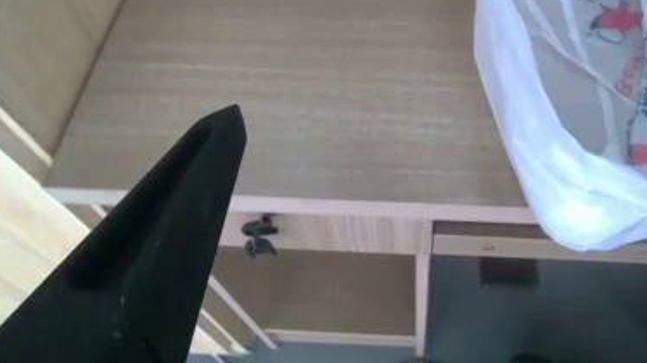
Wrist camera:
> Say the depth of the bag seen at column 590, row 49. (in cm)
around 47.8 centimeters
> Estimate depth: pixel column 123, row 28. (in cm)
around 55.2 centimeters
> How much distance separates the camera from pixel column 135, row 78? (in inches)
around 20.5 inches
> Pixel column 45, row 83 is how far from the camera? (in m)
around 0.481 meters
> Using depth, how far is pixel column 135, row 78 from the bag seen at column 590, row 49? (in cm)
around 40.3 centimeters
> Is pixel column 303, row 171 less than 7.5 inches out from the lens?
no
